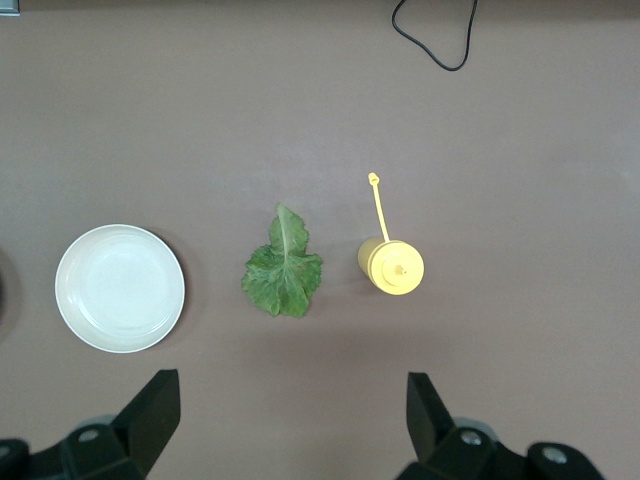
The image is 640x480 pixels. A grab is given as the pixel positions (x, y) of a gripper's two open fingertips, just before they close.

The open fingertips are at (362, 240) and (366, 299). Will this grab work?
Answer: No

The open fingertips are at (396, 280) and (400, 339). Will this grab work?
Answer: No

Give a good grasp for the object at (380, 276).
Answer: [[377, 296], [411, 238]]

